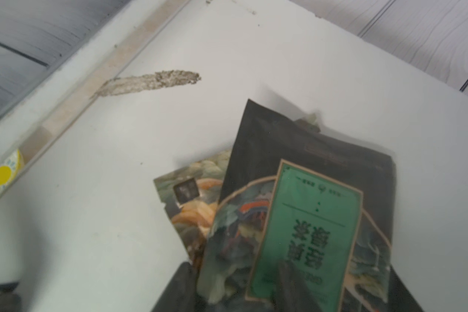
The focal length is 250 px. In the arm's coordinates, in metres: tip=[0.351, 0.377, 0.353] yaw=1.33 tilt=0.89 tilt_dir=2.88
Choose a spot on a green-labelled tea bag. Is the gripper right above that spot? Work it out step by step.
Green-labelled tea bag: at (307, 226)
Going straight down, the gripper lands at: (239, 267)
Error right in the picture ≈ 0.025 m
Error up in the picture ≈ 0.013 m
Picture right, in the arm's axes = (cos(yaw), sin(yaw)) = (cos(1.33), sin(1.33)) = (0.238, 0.971)
Picture up, in the arm's axes = (-sin(yaw), cos(yaw)) = (-0.971, 0.238)
Move = error right · picture right + error up · picture up = 0.025 · (0.238, 0.971) + 0.013 · (-0.971, 0.238) = (-0.007, 0.027) m
New position = tip + move = (0.351, 0.377) + (-0.007, 0.027) = (0.344, 0.404) m
Length of the move = √((-0.007)² + 0.027²) = 0.028 m
Lined up (within 0.02 m)? 0.028 ≥ 0.02, so no
